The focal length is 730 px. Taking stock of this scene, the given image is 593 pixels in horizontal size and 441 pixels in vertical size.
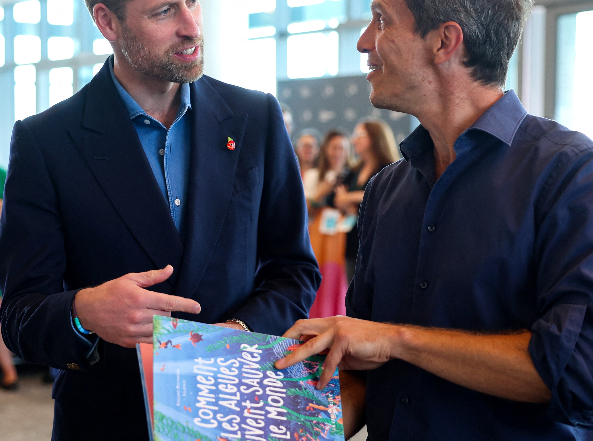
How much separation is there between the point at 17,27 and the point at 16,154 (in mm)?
13238

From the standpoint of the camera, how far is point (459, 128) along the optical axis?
4.41 feet

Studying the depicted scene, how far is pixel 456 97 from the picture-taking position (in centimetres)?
133

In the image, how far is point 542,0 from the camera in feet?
23.5

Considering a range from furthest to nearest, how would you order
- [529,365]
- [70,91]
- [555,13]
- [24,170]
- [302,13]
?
[70,91]
[302,13]
[555,13]
[24,170]
[529,365]

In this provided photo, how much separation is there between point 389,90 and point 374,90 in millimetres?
54

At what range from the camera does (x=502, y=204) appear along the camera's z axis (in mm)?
1200

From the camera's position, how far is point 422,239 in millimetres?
1292

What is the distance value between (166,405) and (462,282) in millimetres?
520

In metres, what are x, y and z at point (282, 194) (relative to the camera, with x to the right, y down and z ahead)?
(-0.03, -0.06, 1.63)

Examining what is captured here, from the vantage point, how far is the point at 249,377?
3.71 feet

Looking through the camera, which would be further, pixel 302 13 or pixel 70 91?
pixel 70 91

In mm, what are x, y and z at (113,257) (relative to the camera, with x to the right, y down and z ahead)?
(-368, 75, 1479)

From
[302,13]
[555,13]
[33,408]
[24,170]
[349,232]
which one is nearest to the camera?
[24,170]

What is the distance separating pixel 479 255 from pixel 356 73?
26.2ft

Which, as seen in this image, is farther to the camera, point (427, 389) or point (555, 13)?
point (555, 13)

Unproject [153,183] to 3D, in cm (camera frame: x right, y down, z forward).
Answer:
(-29, -8, 149)

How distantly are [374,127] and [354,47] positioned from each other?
4.49 meters

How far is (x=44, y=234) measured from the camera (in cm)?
146

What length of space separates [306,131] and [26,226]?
639 centimetres

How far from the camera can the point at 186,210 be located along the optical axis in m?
1.53

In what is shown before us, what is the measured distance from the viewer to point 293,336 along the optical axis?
48.4 inches

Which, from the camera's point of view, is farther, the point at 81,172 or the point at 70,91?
the point at 70,91
